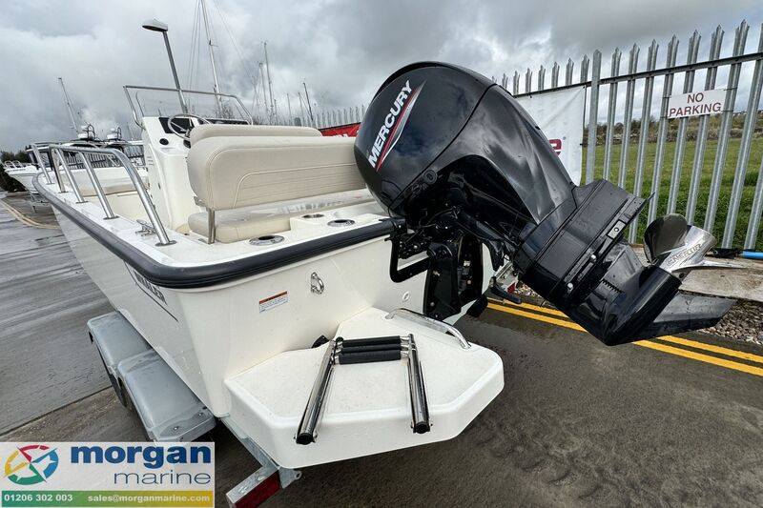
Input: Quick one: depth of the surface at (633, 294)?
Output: 1.41 m
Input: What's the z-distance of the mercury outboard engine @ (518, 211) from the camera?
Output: 1.52 m
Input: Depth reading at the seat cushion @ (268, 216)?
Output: 2.08 m
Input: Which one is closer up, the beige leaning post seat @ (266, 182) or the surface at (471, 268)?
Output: the beige leaning post seat @ (266, 182)
